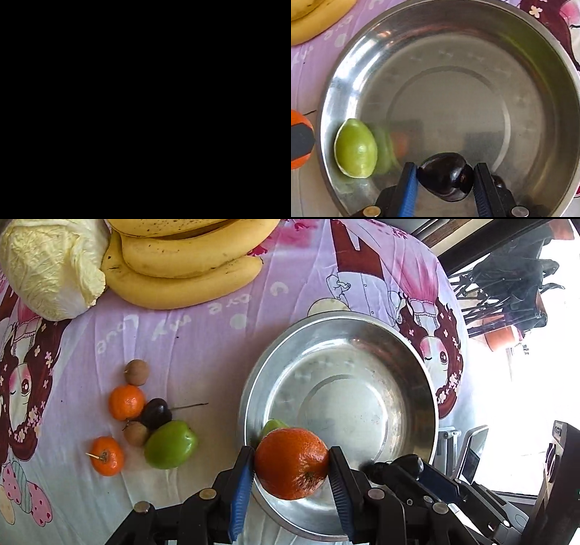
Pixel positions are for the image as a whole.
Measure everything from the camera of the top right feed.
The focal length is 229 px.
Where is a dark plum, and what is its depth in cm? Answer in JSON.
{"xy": [446, 175], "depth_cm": 10.7}
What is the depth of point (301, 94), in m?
0.239
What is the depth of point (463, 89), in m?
0.205
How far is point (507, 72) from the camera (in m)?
0.198
